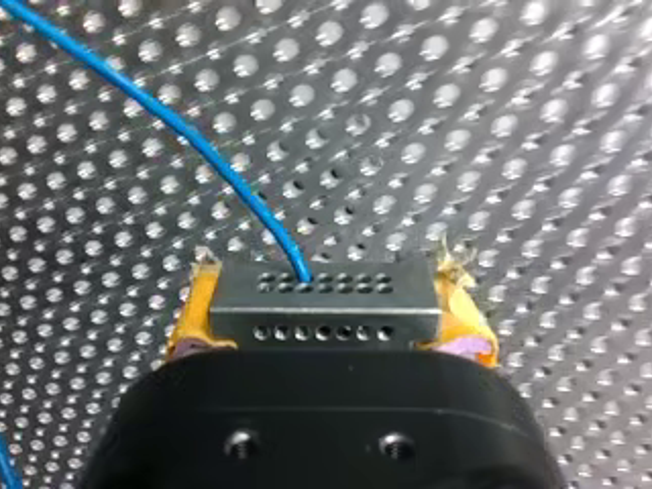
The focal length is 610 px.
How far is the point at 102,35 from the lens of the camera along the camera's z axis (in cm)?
27.8

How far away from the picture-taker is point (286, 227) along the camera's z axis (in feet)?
0.99

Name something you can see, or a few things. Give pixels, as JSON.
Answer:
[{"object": "blue cable", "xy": [188, 131]}, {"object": "grey connector block", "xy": [324, 316]}]

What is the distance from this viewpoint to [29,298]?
36.0 centimetres

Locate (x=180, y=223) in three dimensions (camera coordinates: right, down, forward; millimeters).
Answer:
(-75, -11, 314)

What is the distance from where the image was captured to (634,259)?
27.8 centimetres

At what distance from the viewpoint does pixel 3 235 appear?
339 mm

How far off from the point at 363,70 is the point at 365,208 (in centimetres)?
6.4

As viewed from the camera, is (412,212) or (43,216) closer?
(412,212)

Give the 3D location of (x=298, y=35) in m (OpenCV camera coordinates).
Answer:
(-0.012, -0.089, 0.261)

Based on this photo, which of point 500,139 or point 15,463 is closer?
point 500,139

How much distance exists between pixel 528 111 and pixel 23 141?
24.5 cm

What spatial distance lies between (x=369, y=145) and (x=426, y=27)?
2.18 inches

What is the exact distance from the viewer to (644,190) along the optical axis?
26.3 centimetres

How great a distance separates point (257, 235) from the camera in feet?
1.01

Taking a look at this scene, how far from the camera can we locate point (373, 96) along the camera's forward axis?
26.7 cm

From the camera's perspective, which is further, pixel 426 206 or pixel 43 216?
pixel 43 216

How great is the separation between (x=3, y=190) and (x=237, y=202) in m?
0.13
